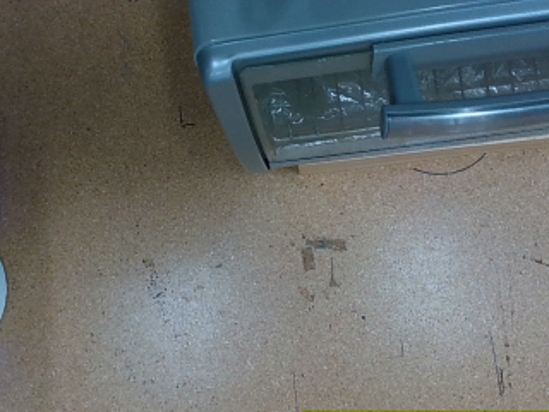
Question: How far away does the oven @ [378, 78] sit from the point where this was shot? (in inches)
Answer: Approximately 12.5 inches.

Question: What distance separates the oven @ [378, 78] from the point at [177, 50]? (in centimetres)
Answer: Just about 28.8 centimetres.

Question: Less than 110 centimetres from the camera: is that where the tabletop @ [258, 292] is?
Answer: yes

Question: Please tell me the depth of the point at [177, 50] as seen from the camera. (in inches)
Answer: Looks like 21.3 inches.

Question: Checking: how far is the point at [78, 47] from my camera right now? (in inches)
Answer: It's roughly 21.4 inches from the lens.

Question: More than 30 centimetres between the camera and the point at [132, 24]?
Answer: yes

